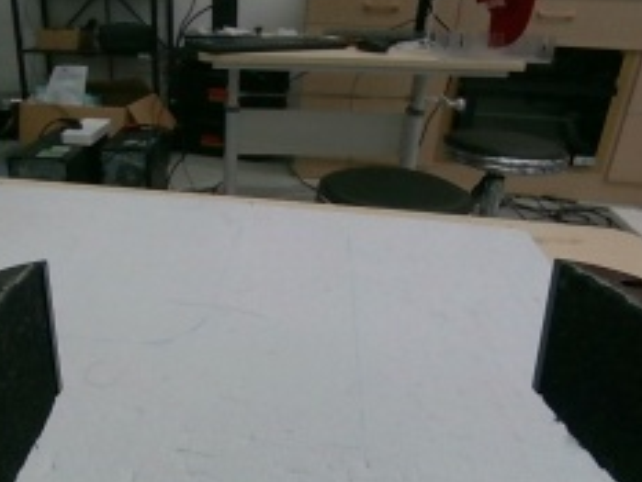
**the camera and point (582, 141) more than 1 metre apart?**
yes

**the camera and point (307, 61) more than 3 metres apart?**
no

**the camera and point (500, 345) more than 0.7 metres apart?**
no

